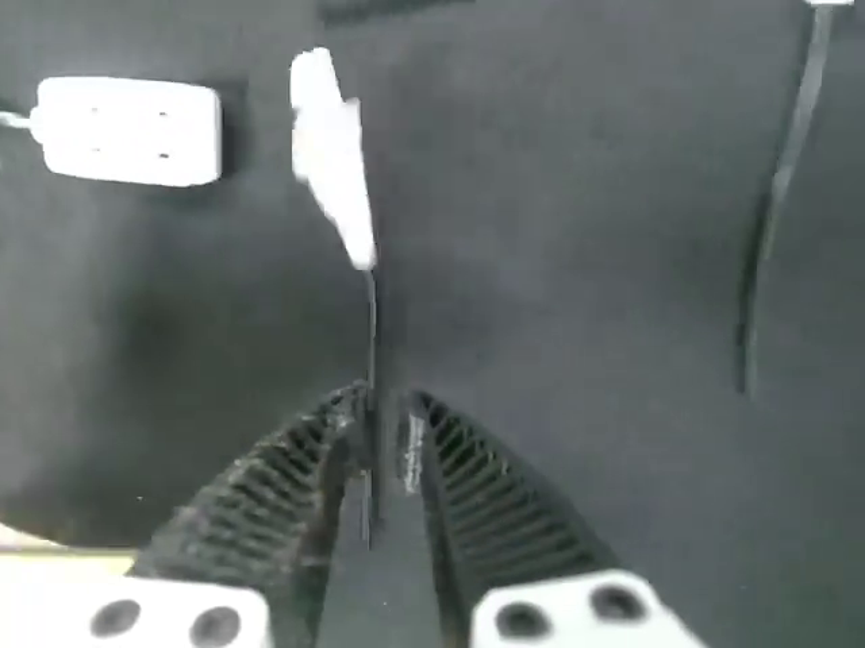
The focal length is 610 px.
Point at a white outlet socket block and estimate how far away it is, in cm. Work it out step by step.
Position in the image: (100, 127)
Edge pixels: (32, 123), (221, 137)
Size in pixels = sqrt((221 - 32)^2 + (137 - 123)^2) = 190 px
True size ≈ 5.8 cm
Depth = focal length * true size / size in pixels = 610 * 5.8 / 190 = 18.6 cm
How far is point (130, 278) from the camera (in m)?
0.222
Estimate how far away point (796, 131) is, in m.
0.193
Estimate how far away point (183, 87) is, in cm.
18.7
